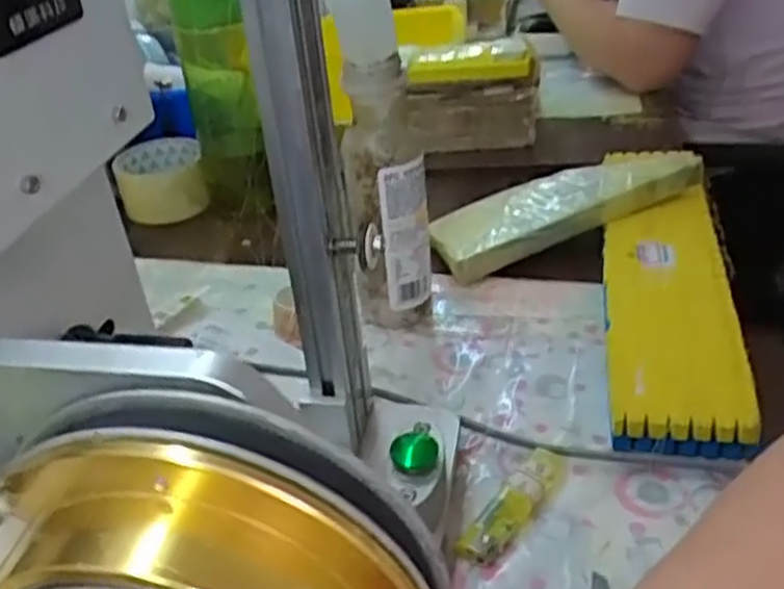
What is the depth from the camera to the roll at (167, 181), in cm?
72.8
